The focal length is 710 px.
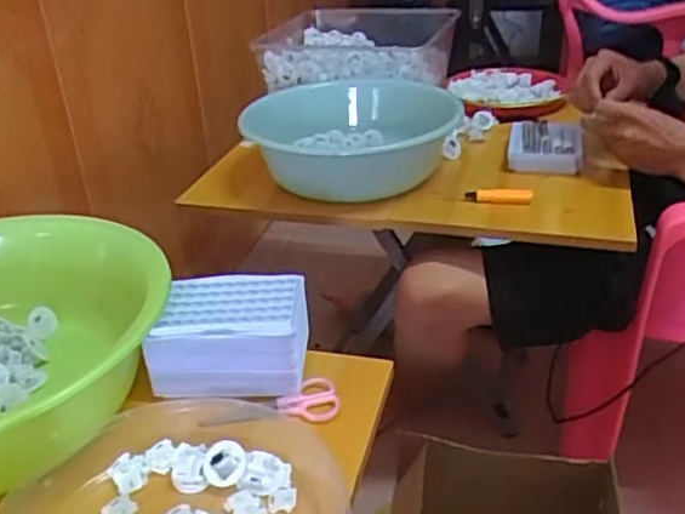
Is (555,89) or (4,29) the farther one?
(555,89)

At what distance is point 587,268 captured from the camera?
893mm

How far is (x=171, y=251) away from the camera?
1602 millimetres

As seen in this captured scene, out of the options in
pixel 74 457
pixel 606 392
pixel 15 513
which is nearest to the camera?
pixel 15 513

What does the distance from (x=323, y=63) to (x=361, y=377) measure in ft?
2.140

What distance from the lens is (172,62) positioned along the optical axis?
47.88 inches

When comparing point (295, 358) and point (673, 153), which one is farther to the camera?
point (673, 153)

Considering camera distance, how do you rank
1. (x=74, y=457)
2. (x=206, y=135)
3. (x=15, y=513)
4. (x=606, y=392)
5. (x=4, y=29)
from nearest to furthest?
(x=15, y=513) < (x=74, y=457) < (x=4, y=29) < (x=606, y=392) < (x=206, y=135)

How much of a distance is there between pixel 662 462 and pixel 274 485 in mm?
935

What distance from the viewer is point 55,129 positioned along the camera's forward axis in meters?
1.054

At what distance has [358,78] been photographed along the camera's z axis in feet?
3.579

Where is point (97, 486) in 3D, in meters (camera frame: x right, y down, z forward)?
(-0.183, 0.171, 0.523)

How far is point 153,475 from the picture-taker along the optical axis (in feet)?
1.748

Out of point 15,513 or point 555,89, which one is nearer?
point 15,513

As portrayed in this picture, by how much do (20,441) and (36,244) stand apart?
0.748 ft

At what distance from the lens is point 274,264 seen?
1.815m

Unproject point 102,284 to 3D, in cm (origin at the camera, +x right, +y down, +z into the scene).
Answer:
(-23.9, 2.7, 69.9)

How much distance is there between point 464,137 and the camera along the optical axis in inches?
42.94

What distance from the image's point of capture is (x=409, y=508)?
899 mm

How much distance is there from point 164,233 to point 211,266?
0.182m

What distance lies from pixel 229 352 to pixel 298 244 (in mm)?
1164

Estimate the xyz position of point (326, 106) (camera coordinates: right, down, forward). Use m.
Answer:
(-0.025, -0.232, 1.091)

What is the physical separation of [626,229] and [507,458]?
330 millimetres
